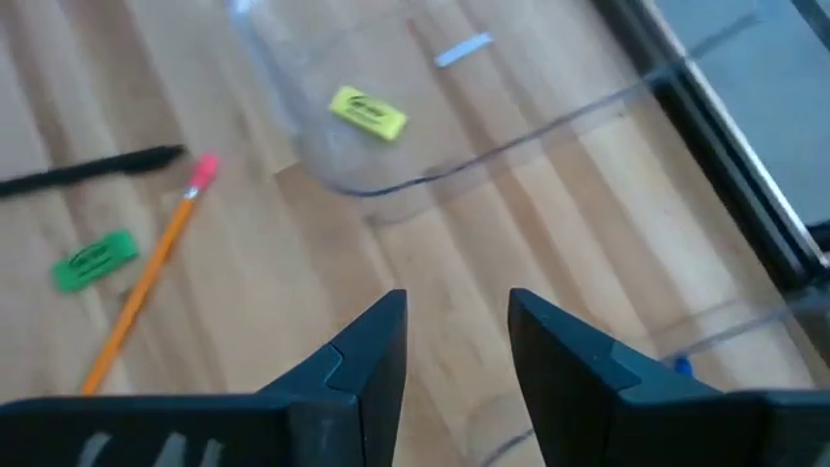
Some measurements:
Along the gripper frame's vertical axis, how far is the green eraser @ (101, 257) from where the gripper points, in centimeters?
5.3 down
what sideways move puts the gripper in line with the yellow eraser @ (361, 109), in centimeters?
5.5 left
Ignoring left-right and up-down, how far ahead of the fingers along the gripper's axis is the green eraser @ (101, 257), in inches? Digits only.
5.9
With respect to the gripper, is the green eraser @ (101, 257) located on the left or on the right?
left
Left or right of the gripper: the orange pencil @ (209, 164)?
left
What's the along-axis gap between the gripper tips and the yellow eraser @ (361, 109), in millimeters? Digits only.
214
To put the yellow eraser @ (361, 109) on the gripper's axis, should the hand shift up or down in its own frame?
up
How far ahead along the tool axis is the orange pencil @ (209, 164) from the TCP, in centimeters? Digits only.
18.5
